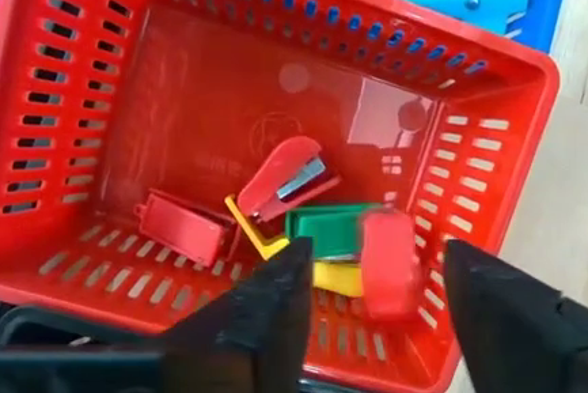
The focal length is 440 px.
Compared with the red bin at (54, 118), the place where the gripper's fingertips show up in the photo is lower.
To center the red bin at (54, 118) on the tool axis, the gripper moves 4.0 inches left and 1.1 inches up.
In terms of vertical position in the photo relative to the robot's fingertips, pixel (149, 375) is further down.
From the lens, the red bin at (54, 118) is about 5.5 inches away.
